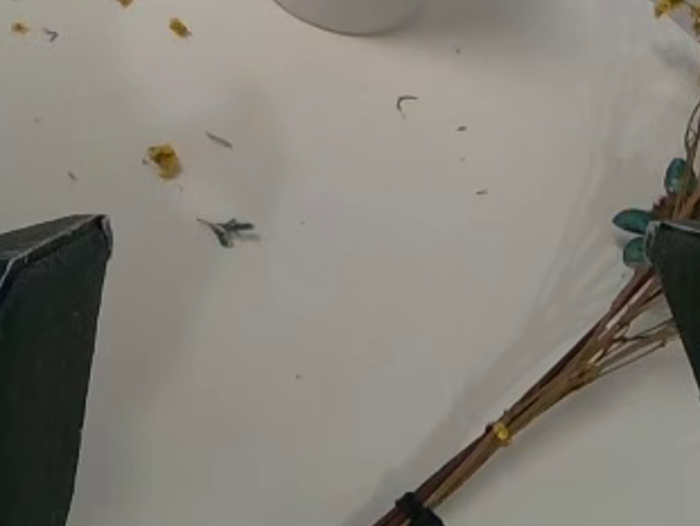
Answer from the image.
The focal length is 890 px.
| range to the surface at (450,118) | 343 millimetres |
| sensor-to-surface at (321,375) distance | 270 millimetres |
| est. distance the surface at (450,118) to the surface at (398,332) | 99 millimetres |
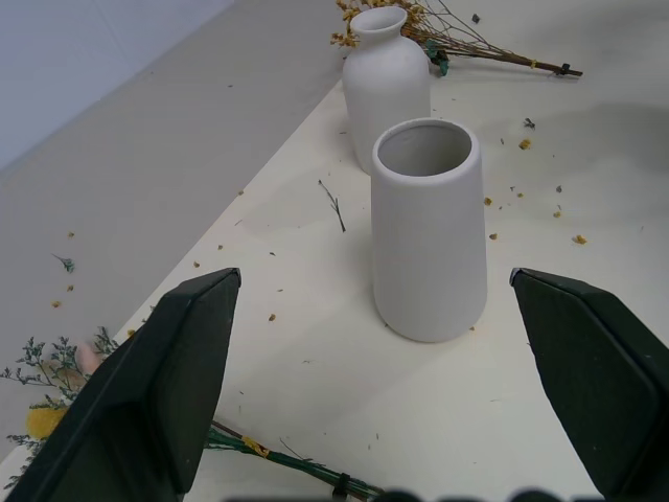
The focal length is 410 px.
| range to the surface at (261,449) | 263 millimetres |
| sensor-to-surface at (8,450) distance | 293 millimetres |
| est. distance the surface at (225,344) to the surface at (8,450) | 315 millimetres |
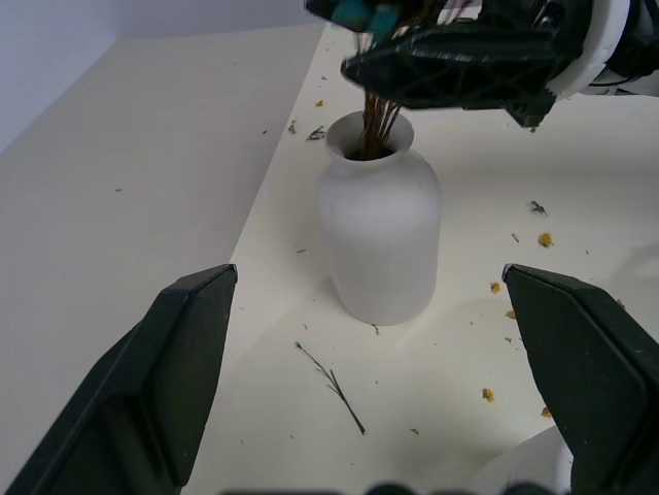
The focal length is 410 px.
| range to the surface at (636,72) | 165 millimetres |
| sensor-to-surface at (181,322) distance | 70 millimetres |
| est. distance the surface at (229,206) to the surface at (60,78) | 440 millimetres |
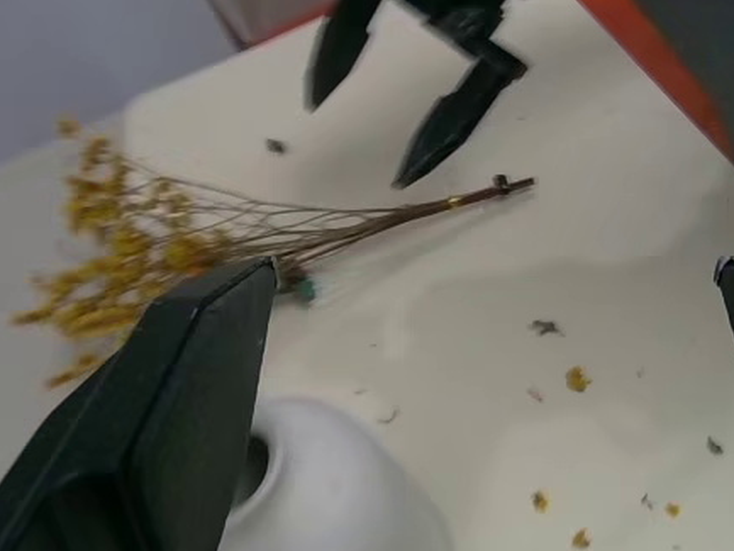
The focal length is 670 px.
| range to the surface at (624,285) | 337 millimetres |
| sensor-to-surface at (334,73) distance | 349 millimetres |
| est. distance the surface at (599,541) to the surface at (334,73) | 258 millimetres |
